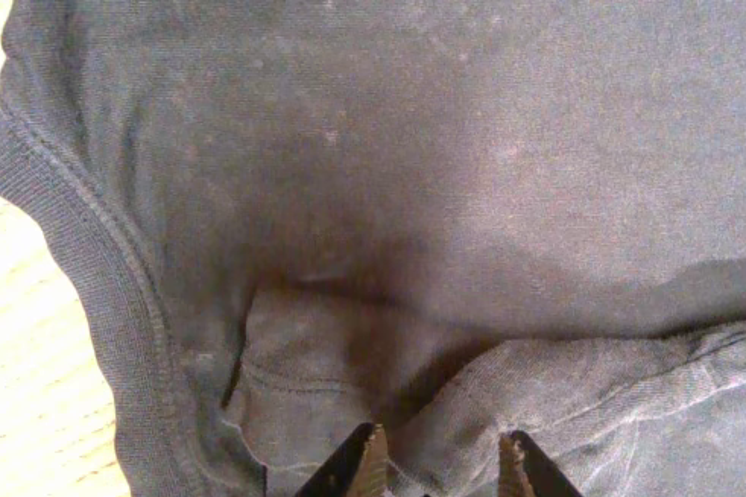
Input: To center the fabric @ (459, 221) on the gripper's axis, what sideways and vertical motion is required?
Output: 0.005 m right, 0.024 m up
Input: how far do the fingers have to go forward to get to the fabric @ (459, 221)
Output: 0.064 m
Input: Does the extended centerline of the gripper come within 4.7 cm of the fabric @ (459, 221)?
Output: yes
